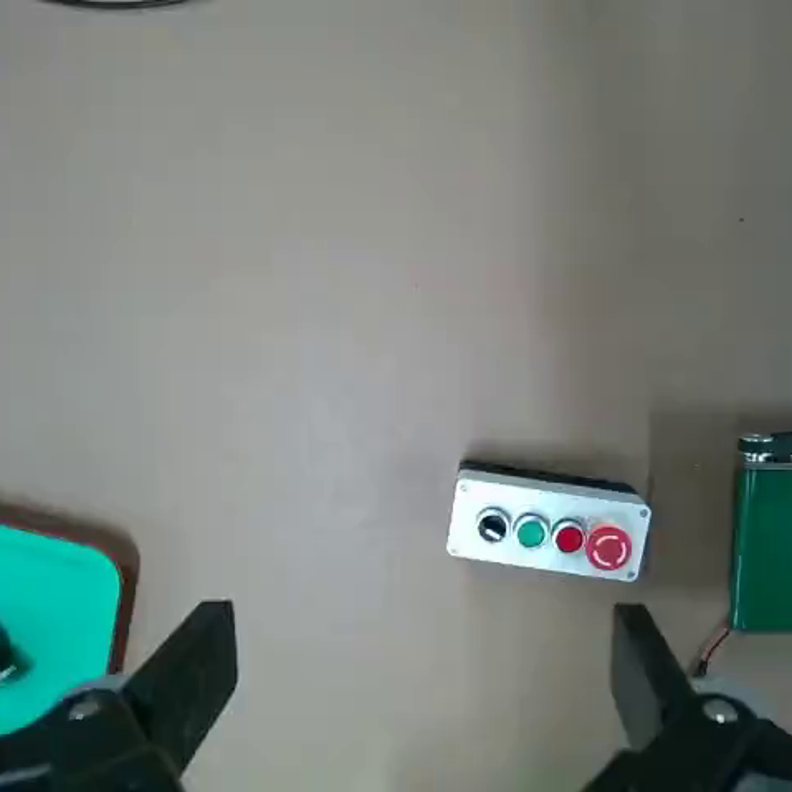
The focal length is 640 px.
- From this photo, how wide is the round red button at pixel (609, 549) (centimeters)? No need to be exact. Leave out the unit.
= 4
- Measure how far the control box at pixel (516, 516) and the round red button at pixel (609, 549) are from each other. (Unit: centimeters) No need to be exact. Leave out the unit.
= 8
